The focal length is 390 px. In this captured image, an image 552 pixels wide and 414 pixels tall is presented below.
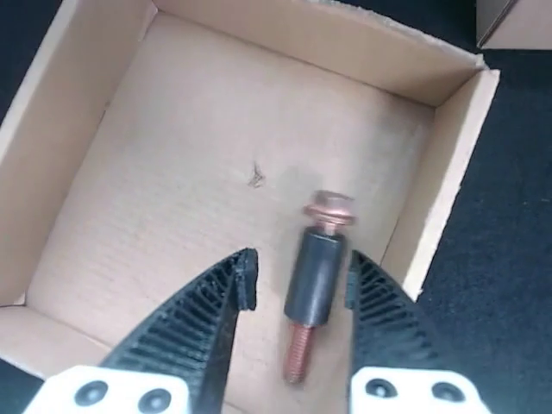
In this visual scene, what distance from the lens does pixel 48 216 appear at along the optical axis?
18.3cm

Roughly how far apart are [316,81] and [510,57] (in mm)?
87

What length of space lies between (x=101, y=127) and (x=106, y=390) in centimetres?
14.6

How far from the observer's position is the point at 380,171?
6.75 inches

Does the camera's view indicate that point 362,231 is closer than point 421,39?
No

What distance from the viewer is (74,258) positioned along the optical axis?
0.186 m

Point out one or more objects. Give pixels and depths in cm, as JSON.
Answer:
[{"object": "cardboard box", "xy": [165, 165], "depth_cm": 18.5}]

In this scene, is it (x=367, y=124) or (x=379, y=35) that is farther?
(x=367, y=124)

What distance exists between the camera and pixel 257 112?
7.10 inches

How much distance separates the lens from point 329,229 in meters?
0.168

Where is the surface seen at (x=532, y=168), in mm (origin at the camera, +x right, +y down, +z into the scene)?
(112, -14, 169)

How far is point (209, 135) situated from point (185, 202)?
0.033 m

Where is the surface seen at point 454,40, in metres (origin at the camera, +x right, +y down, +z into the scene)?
(0.084, -0.074, 0.181)

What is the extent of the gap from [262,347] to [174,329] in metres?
0.084

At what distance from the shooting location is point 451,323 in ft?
0.542

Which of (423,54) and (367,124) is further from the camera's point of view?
(367,124)

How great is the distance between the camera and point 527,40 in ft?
0.557

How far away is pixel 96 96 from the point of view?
181 millimetres
